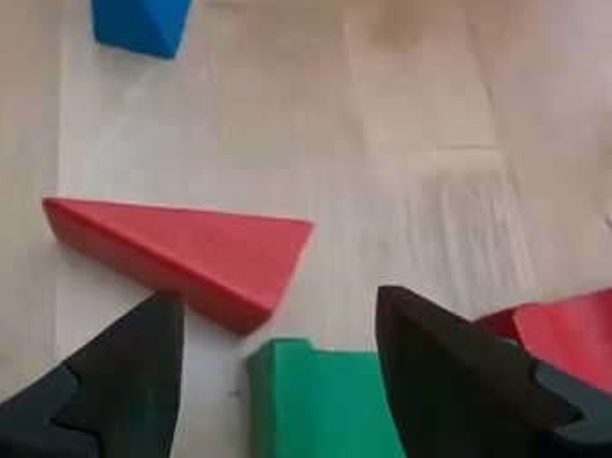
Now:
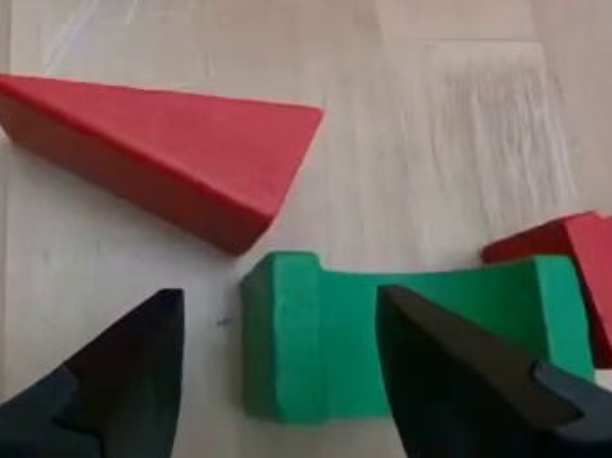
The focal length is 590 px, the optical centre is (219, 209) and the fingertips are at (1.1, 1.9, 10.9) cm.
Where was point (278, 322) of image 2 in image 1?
[278, 395]
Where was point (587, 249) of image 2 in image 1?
[530, 335]
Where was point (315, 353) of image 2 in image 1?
[309, 420]
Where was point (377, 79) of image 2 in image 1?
[362, 183]
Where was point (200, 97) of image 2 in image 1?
[215, 214]
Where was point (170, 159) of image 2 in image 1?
[192, 264]
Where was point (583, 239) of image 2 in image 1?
[527, 327]
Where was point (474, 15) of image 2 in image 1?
[443, 126]
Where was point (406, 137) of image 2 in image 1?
[387, 233]
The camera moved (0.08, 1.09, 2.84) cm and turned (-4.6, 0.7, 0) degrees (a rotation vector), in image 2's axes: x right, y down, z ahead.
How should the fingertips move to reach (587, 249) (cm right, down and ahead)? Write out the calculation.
Match in image 1: (530, 335)
Lens distortion: small
With the camera's turn undone = (530, 335) rotated by (4.6, -0.7, 0) degrees = (517, 286)
Shift in x = 517 − 587 = -70 px
Pixels from centre = 517 − 219 = 298 px
Depth = (focal length × move right − pixels from centre × move ahead) ÷ shift = (590 × 0.08 − 298 × 2.84) ÷ (-70) = (47.2 − 846.32) ÷ (-70) = -799.12 ÷ (-70) = 11.4 cm
Right of the camera = (x − centre x) × depth ÷ focal length = (587 − 219) × 11.4 ÷ 590 = 7.1 cm
Down from the camera = (y − centre y) × depth ÷ focal length = (249 − 209) × 11.4 ÷ 590 = 0.8 cm
Offset = (right, down, depth) − fingertips = (7.1, 0.8, 11.4) − (1.1, 1.9, 10.9) = (6.0, -1.1, 0.5) cm
Would closing now pinch that exact spot? no
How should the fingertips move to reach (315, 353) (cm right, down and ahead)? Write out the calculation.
Match in image 1: (309, 420)
Lens distortion: small
With the camera's turn undone = (309, 420) rotated by (4.6, -0.7, 0) degrees = (299, 368)
Shift in x = 299 − 315 = -16 px
Pixels from centre = 299 − 219 = 80 px
Depth = (focal length × move right − pixels from centre × move ahead) ÷ shift = (590 × 0.08 − 80 × 2.84) ÷ (-16) = (47.2 − 227.2) ÷ (-16) = -180 ÷ (-16) = 11.2 cm
Right of the camera = (x − centre x) × depth ÷ focal length = (315 − 219) × 11.2 ÷ 590 = 1.8 cm
Down from the camera = (y − centre y) × depth ÷ focal length = (353 − 209) × 11.2 ÷ 590 = 2.7 cm
Offset = (right, down, depth) − fingertips = (1.8, 2.7, 11.2) − (1.1, 1.9, 10.9) = (0.7, 0.8, 0.3) cm
Would closing now pinch that exact spot? yes
